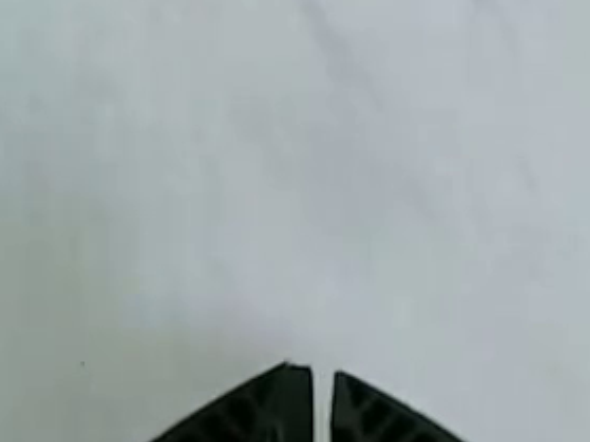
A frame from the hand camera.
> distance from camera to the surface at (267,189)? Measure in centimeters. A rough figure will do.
19 cm
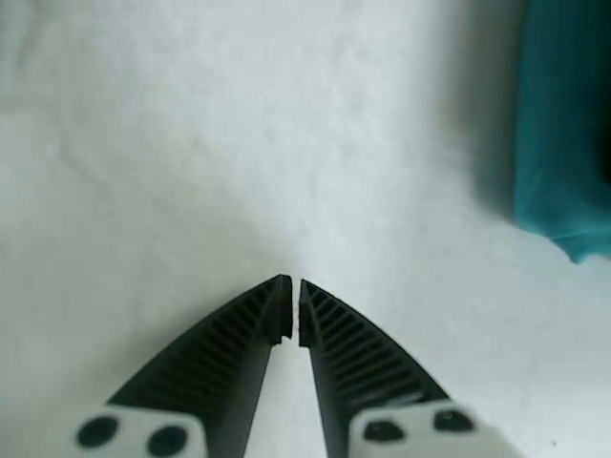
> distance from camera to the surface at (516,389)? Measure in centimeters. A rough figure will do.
14 cm
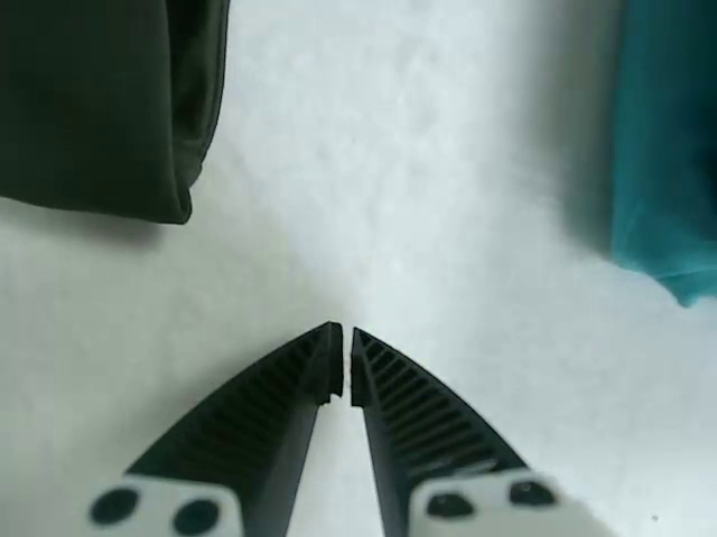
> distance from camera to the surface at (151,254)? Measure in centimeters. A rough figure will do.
13 cm
